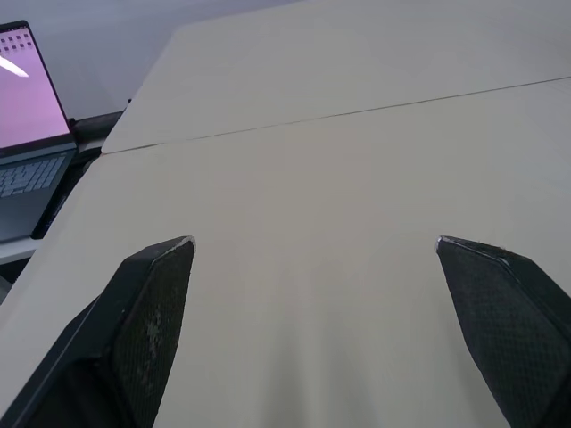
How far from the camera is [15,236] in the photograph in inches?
20.02

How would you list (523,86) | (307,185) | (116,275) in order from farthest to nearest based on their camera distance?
(523,86), (307,185), (116,275)

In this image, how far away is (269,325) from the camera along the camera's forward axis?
0.17 m

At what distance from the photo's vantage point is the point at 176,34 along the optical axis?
603 millimetres

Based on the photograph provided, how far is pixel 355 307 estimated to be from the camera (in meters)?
0.16

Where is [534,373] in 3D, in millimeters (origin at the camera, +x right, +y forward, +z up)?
(44, 63, -29)

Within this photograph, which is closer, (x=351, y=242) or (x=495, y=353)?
(x=495, y=353)

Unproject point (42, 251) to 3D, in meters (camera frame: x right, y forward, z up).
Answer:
(-0.166, 0.240, -0.029)

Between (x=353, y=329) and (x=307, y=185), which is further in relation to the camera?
(x=307, y=185)

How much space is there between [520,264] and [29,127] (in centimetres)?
82.4

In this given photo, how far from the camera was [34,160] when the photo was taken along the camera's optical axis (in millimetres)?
679

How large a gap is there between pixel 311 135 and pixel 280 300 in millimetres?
156

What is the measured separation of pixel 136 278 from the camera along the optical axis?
0.222 ft

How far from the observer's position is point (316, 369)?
14.8 cm

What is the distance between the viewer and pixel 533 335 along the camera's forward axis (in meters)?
0.06

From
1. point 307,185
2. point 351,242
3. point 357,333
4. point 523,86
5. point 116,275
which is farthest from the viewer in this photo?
point 523,86

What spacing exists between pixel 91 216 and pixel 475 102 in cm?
30.9

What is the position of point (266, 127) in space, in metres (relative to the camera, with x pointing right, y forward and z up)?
(-0.017, 0.309, 0.071)

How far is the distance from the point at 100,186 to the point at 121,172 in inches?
0.83

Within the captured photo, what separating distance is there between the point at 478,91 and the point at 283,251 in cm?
22.3

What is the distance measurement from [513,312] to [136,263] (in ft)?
0.25

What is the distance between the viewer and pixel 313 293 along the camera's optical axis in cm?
17.4

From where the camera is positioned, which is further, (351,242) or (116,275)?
(351,242)
